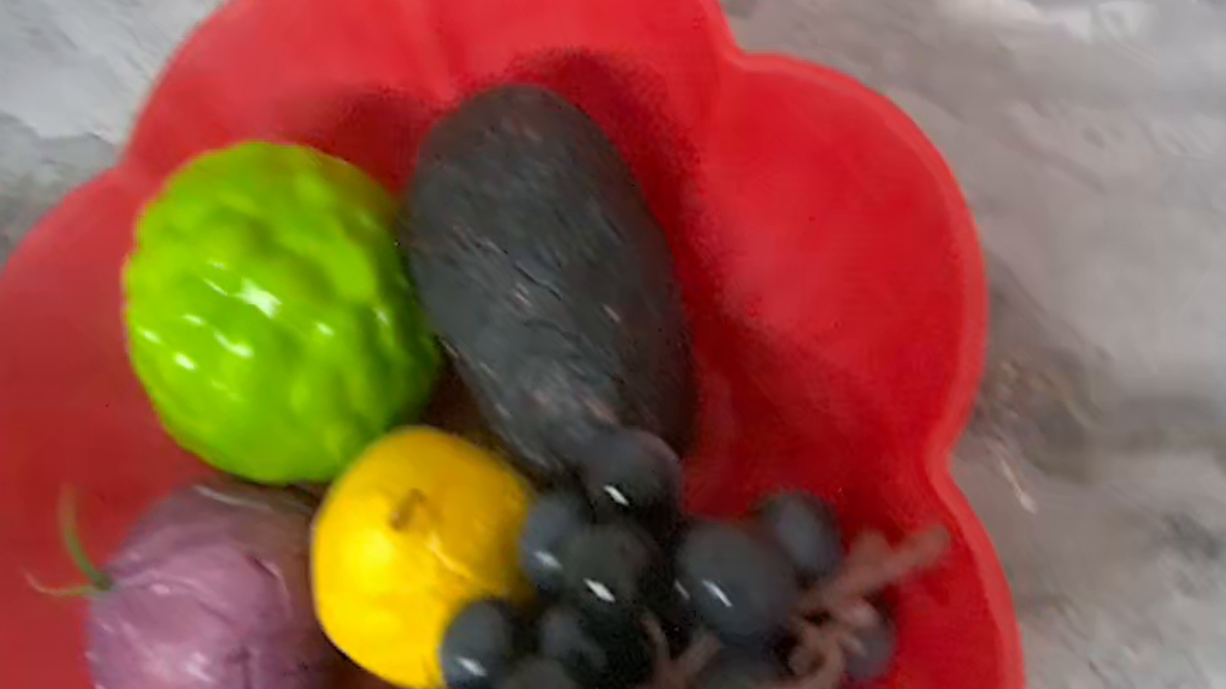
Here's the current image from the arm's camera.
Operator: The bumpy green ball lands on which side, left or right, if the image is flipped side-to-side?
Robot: right
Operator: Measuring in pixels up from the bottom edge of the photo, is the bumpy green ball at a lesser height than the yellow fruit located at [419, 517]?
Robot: no
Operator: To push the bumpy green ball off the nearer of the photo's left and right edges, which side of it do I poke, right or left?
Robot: right
